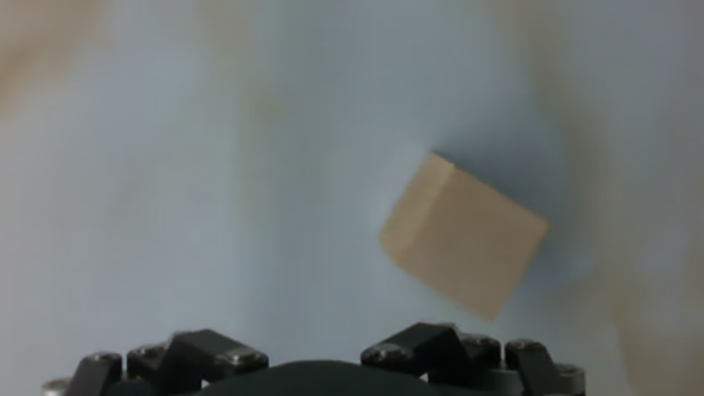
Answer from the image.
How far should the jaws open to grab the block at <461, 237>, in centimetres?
Looks like 7.6 cm.
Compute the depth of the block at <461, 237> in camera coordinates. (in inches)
Somewhere near 14.7 in.
